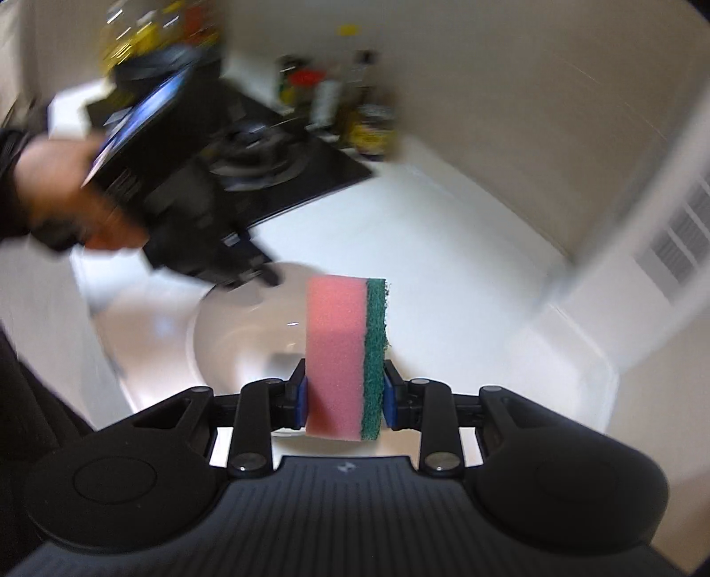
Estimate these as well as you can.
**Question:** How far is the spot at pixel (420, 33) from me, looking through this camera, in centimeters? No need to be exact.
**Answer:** Around 46 cm.

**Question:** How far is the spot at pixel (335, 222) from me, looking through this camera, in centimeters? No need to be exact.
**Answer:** Around 49 cm.

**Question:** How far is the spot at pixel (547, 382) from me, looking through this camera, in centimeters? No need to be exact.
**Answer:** Around 39 cm.

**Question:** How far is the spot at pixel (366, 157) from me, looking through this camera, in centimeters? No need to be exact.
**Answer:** Around 62 cm.

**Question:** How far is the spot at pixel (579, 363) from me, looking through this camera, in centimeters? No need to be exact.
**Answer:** Around 39 cm.

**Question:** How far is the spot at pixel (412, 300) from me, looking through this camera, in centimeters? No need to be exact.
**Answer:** Around 43 cm.

